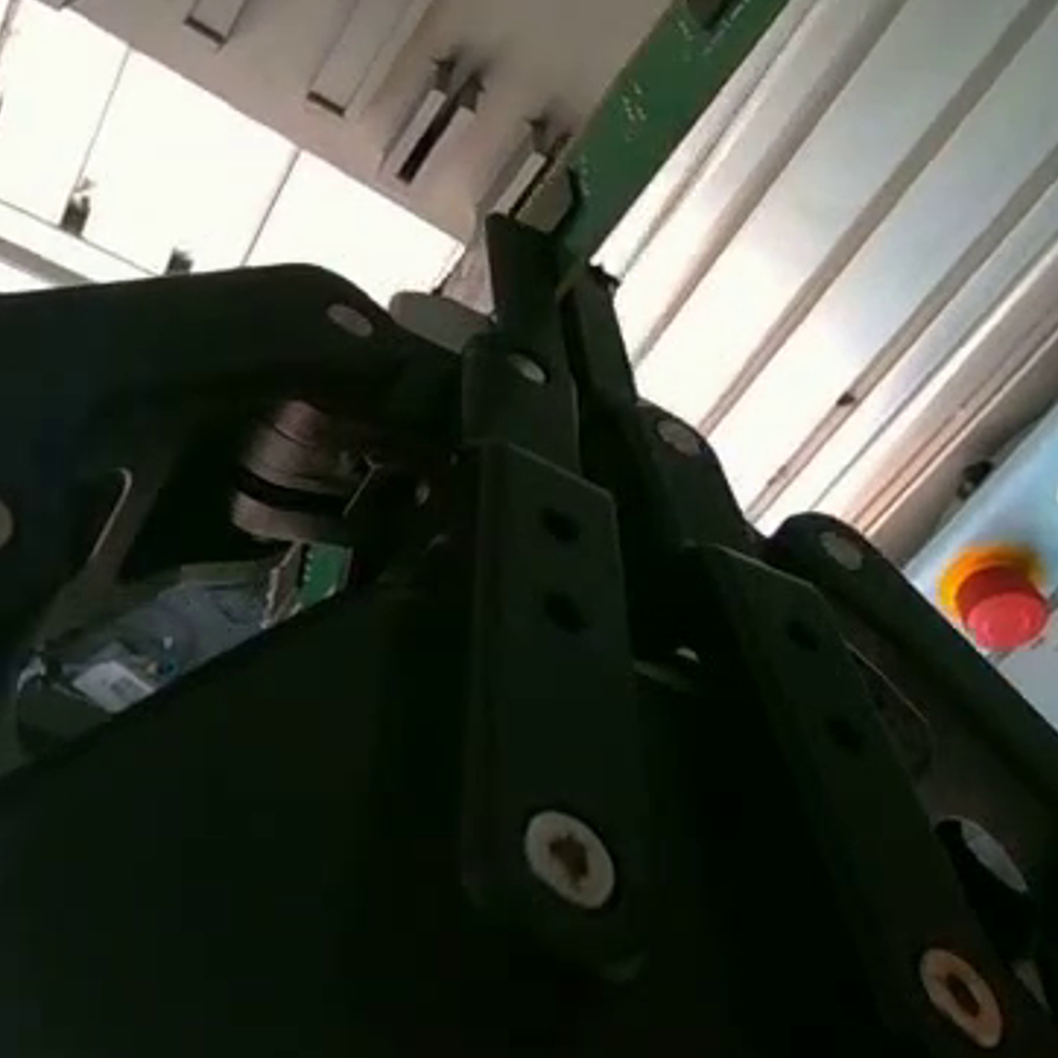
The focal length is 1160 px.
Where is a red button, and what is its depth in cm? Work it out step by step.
Location: (1003, 612)
Opposite edges: (977, 571), (1024, 642)
Apparent span = √((1024 − 977)² + (642 − 571)²) = 85 px
Real span ≈ 2.8 cm
Distance = focal length × real span ÷ apparent span = 1160 × 2.8 ÷ 85 = 38.2 cm
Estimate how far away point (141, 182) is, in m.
0.401
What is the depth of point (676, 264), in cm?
40.4
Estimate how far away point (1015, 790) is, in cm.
10.1
